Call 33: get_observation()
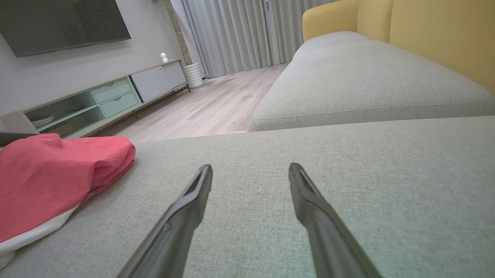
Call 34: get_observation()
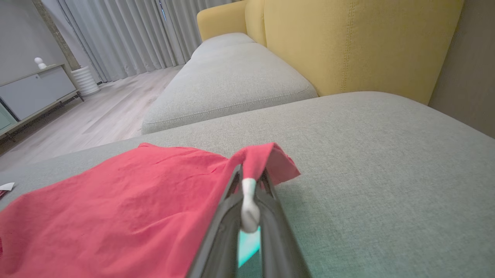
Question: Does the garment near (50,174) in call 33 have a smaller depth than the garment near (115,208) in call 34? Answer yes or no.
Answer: no

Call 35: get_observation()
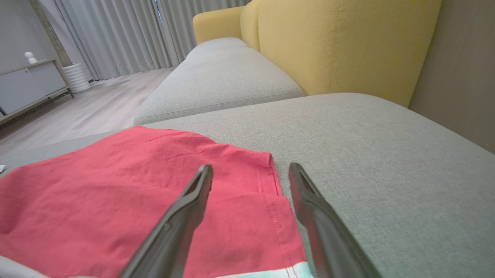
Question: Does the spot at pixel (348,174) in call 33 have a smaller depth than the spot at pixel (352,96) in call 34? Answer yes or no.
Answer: yes

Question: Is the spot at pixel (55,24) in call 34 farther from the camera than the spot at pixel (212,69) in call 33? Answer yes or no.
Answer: no

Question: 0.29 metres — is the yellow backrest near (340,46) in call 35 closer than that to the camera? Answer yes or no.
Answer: no

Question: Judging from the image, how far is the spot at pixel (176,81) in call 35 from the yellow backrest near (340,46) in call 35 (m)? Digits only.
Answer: 0.563

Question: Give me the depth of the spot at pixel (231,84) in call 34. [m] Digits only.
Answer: 0.607

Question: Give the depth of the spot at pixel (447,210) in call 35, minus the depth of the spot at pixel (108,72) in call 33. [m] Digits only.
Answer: -1.962

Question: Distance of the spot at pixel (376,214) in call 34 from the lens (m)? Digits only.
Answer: 0.166

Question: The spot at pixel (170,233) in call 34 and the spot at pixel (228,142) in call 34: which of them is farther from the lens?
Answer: spot at pixel (228,142) in call 34

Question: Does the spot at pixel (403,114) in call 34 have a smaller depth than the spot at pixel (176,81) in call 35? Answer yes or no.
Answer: yes

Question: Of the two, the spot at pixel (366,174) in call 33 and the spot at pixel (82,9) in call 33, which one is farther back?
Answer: spot at pixel (82,9) in call 33

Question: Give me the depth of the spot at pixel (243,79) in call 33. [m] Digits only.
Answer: 2.807

